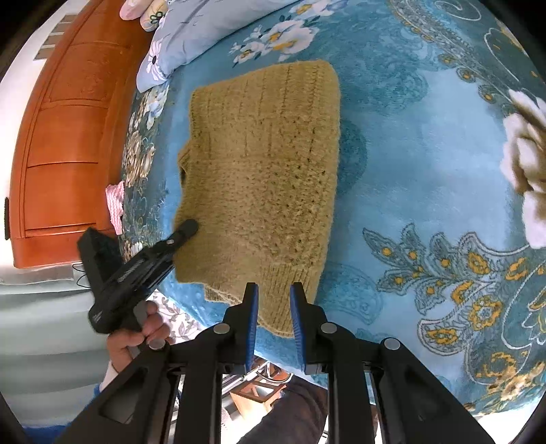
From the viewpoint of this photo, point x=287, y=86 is 0.141 m away.
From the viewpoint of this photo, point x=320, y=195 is 0.155 m away.
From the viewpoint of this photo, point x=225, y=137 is 0.201 m away.
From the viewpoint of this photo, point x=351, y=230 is 0.176 m away.
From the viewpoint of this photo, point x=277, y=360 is 0.236 m away.
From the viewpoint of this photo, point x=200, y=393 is 0.045 m away.
